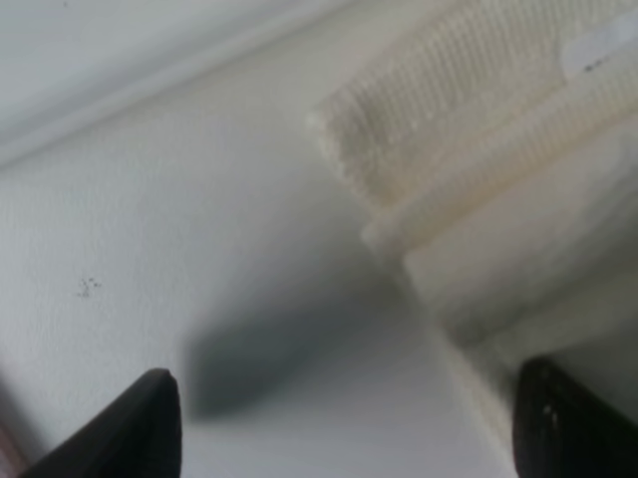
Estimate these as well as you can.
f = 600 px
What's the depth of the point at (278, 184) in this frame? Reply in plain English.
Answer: 0.108m or so.
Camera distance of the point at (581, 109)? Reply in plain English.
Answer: It's about 0.101m away.
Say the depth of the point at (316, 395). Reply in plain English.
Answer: It's 0.120m away.
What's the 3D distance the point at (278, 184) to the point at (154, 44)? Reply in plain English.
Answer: The distance is about 0.031m.
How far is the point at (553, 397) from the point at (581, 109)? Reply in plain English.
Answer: Just about 0.047m.
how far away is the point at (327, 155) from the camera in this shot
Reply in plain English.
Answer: Somewhere near 0.105m.
